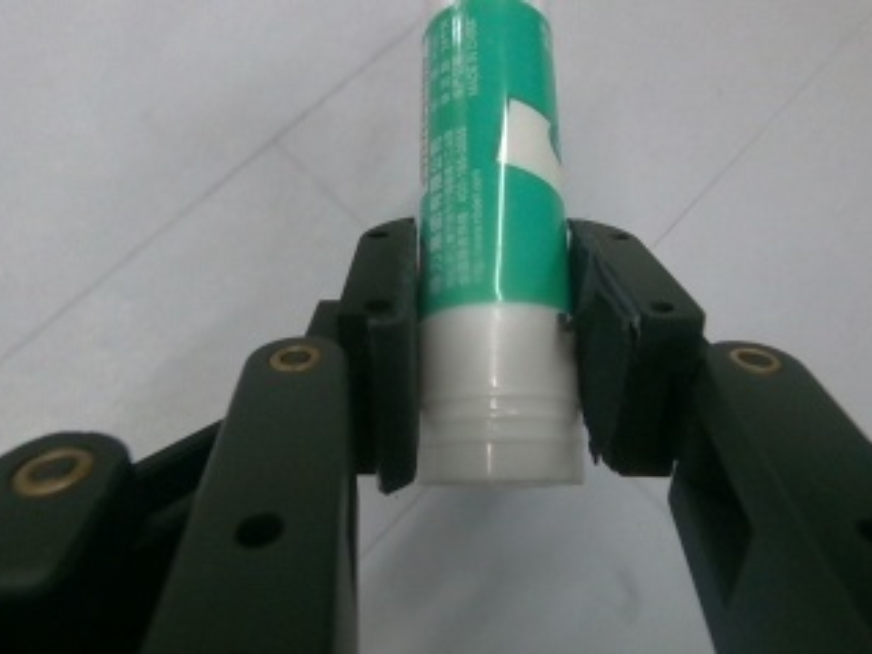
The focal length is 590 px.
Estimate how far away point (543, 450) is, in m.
0.083
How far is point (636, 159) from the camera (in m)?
0.160
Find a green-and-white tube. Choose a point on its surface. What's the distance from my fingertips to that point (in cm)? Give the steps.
Where the fingertips would meet: pixel (478, 301), depth ≈ 10.8 cm
Green-and-white tube: pixel (497, 366), depth ≈ 8.2 cm
Forward = object depth - fingertip depth = 8.2 - 10.8 = -2.6 cm
Right of the fingertips ≈ 0.2 cm
Down from the fingertips ≈ 1.0 cm
Distance = sqrt(forward^2 + right^2 + down^2) = sqrt((-2.6)^2 + 0.2^2 + 1.0^2) = 2.8 cm
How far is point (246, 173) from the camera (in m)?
0.155
